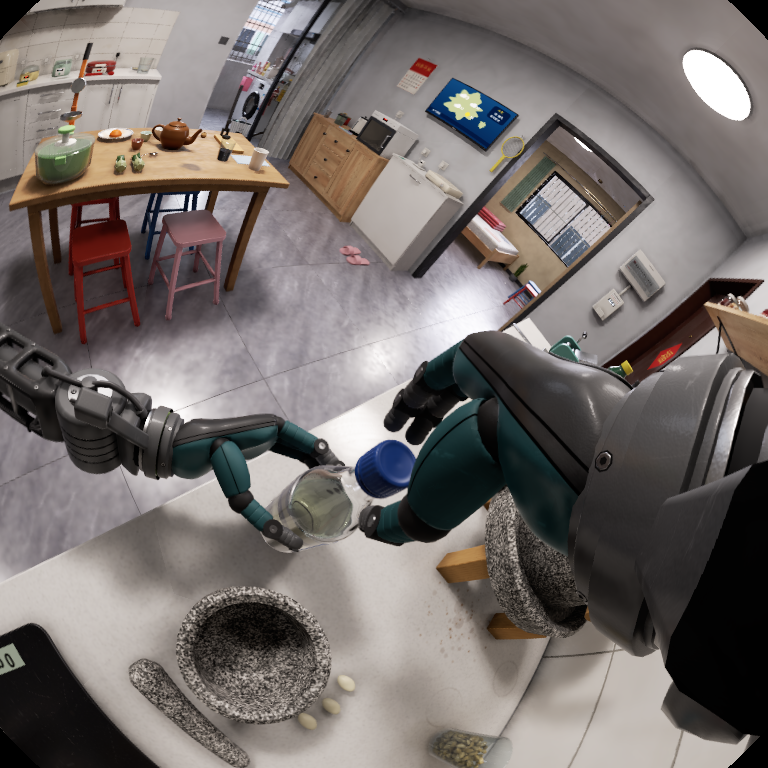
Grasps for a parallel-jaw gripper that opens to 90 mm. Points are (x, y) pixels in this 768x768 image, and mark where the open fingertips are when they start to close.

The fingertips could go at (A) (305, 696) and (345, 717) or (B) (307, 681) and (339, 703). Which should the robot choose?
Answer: A

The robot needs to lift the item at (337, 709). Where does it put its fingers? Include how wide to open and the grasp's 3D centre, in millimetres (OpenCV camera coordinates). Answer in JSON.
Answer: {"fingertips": [[319, 714], [338, 693]], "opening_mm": 38, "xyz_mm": [-62, 365, 215]}

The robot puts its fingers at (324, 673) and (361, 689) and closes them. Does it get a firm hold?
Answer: Yes

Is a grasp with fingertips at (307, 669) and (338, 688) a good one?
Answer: No

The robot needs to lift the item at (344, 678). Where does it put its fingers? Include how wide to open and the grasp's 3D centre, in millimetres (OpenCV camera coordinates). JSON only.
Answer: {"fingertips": [[334, 693], [352, 669]], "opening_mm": 39, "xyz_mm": [-47, 347, 242]}

